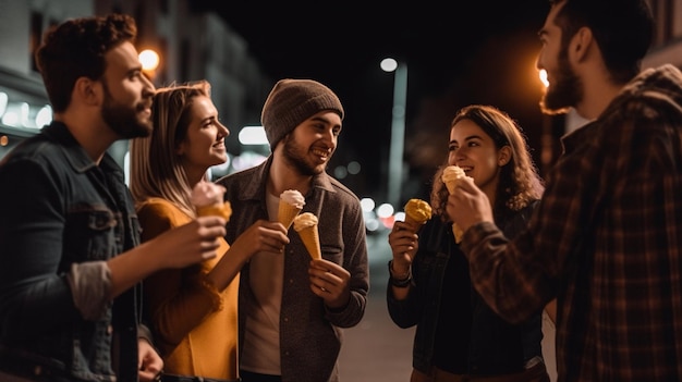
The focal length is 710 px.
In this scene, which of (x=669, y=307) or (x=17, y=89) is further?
(x=17, y=89)

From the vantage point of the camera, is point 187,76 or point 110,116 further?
point 187,76

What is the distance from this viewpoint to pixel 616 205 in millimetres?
2461

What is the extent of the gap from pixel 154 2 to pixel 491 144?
30471mm

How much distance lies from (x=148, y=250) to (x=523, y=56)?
29.1m

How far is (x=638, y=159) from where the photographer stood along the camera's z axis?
2420 mm

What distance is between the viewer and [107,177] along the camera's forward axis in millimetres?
2832

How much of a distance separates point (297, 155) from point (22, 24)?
670 inches

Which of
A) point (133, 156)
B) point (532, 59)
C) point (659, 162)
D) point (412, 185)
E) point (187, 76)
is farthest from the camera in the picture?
point (412, 185)

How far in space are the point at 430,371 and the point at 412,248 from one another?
690 mm

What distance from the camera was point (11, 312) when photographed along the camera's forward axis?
237 centimetres

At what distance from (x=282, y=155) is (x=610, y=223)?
2350mm

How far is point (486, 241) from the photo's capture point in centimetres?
274

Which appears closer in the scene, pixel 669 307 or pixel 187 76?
pixel 669 307

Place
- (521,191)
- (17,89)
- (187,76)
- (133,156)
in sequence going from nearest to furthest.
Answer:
(133,156)
(521,191)
(17,89)
(187,76)

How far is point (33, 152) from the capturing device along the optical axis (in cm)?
250

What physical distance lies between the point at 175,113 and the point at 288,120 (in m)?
0.92

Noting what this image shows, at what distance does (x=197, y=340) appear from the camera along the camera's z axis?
133 inches

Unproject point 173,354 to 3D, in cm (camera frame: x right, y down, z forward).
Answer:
(-77, 76, 330)

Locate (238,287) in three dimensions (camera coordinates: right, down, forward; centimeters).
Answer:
(-55, 51, 378)

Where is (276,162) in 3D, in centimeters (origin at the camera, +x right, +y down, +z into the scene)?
(-41, -18, 447)

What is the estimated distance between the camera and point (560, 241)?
2.53 metres

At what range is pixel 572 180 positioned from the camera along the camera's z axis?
2.54m
